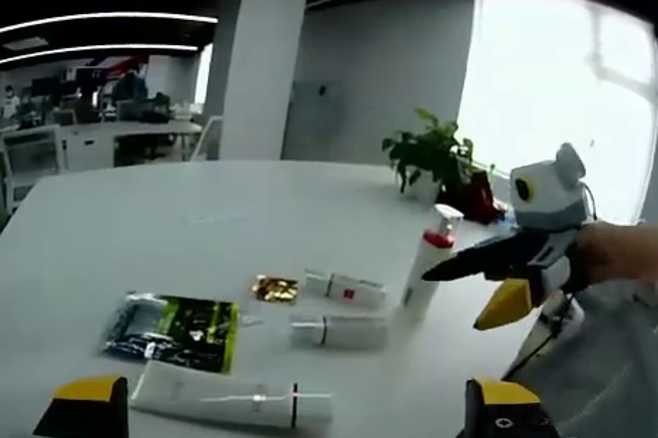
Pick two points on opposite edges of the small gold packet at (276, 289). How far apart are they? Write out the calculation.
True size ≈ 6.2 cm
Endpoints: (254, 286), (296, 292)
Size in the image = √((296 − 254)² + (292 − 286)²) = 42 px
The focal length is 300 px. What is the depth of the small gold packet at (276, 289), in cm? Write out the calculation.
Distance = focal length × true size / size in the image = 300 × 6.2 / 42 = 44.3 cm
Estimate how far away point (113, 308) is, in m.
0.335
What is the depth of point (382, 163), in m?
2.910
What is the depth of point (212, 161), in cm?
114.4
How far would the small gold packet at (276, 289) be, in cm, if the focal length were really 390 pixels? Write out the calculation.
Distance = focal length × true size / size in the image = 390 × 6.2 / 42 = 57.6 cm
